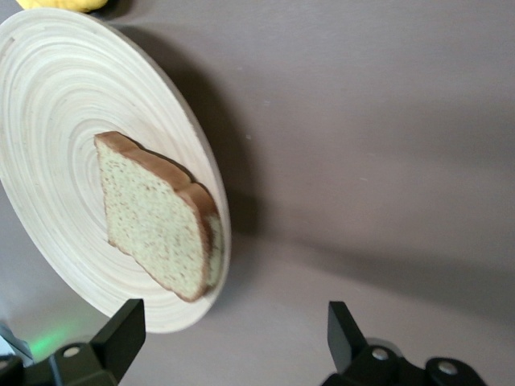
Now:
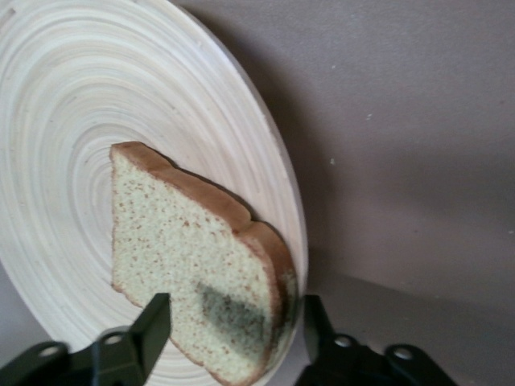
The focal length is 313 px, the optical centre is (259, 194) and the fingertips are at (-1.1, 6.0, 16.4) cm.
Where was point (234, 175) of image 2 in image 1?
[178, 152]
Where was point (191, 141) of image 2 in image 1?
[149, 129]
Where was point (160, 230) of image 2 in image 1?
[133, 195]
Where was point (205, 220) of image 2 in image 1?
[157, 184]
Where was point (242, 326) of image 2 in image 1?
[188, 255]
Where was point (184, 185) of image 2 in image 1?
[144, 161]
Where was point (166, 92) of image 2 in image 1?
[128, 94]
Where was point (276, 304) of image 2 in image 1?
[203, 236]
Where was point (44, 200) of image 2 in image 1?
[53, 181]
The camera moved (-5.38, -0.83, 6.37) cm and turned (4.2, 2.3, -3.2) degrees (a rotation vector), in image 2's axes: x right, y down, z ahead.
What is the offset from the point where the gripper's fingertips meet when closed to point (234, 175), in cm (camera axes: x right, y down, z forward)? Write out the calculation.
Same point in image 1: (178, 152)
Lens distortion: small
Corrected for the turn = (178, 152) rotated by (-4.2, -2.3, 3.2) degrees = (167, 170)
Shift in x = 167 - 234 = -67 px
Pixels from centre = 167 - 259 = -92 px
Depth = (focal length * move right - pixels from centre * move ahead) / shift = (313 * (-5.38) - (-92) * 6.37) / (-67) = (-1683.94 - (-586.04)) / (-67) = -1097.9 / (-67) = 16.4 cm
Right of the camera = (x - centre x) * depth / focal length = (234 - 259) * 16.4 / 313 = -1.3 cm
Down from the camera = (y - centre y) * depth / focal length = (175 - 194) * 16.4 / 313 = -1.0 cm
Offset = (right, down, depth) - fingertips = (-1.3, -1.0, 16.4) - (-1.1, 6.0, 16.4) = (-0.2, -7.0, 0.0) cm
Between the fingers? no
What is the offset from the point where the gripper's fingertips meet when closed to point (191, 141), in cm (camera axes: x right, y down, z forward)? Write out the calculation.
Same point in image 1: (149, 129)
Lens distortion: small
Corrected for the turn = (149, 129) rotated by (-4.2, -2.3, 3.2) degrees = (139, 145)
Shift in x = 139 - 191 = -52 px
Pixels from centre = 139 - 259 = -120 px
Depth = (focal length * move right - pixels from centre * move ahead) / shift = (313 * (-5.38) - (-120) * 6.37) / (-52) = (-1683.94 - (-764.4)) / (-52) = -919.54 / (-52) = 17.7 cm
Right of the camera = (x - centre x) * depth / focal length = (191 - 259) * 17.7 / 313 = -3.8 cm
Down from the camera = (y - centre y) * depth / focal length = (141 - 194) * 17.7 / 313 = -3.0 cm
Offset = (right, down, depth) - fingertips = (-3.8, -3.0, 17.7) - (-1.1, 6.0, 16.4) = (-2.7, -9.0, 1.3) cm
Between the fingers? no
